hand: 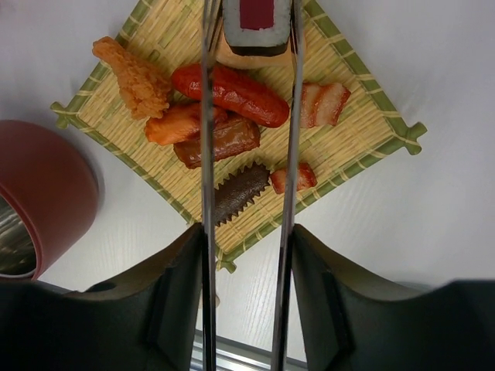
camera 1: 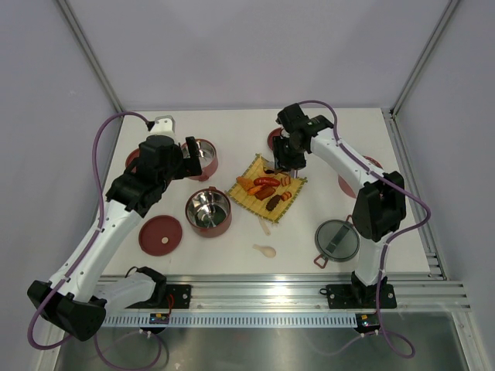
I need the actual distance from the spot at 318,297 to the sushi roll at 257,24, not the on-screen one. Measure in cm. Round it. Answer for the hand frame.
16 cm.
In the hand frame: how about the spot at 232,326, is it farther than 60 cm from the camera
No.
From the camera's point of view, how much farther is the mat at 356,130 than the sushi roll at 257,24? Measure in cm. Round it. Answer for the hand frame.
5 cm.
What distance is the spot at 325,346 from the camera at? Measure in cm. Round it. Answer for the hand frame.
8 cm.
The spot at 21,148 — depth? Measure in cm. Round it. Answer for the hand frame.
25 cm.
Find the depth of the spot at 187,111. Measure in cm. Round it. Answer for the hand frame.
24 cm.
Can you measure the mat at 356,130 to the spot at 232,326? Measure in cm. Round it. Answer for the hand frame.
29 cm.
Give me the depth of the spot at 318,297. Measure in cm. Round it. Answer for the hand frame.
9 cm.
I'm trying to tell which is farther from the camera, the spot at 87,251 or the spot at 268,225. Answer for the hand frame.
The spot at 87,251.
